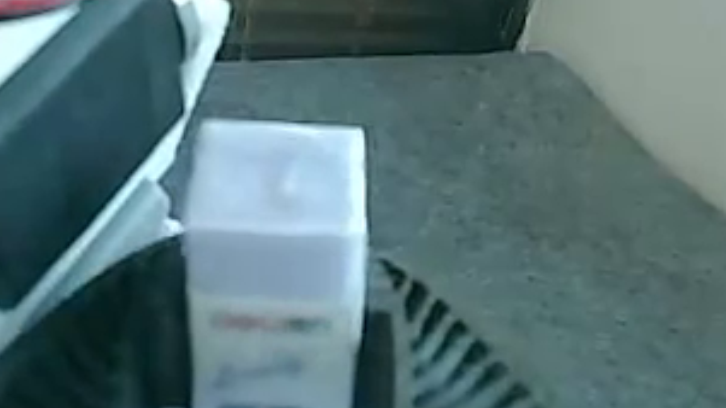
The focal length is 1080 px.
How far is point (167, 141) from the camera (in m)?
0.132
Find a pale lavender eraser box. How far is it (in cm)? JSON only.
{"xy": [271, 254], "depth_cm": 10.8}
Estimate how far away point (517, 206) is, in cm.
56.5
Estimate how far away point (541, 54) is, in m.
0.772
